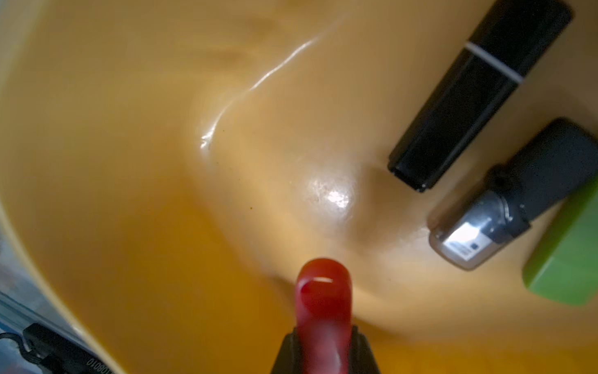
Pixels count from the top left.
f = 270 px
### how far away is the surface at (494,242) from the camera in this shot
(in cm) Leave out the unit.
9.0

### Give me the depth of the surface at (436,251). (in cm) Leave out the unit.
10.0

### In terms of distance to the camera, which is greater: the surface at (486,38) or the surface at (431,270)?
surface at (431,270)

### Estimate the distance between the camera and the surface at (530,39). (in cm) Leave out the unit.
6.8

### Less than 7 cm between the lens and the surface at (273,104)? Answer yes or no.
no

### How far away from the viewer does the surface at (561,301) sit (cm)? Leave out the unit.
8.9

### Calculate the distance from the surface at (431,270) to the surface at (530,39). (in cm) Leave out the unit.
7.8

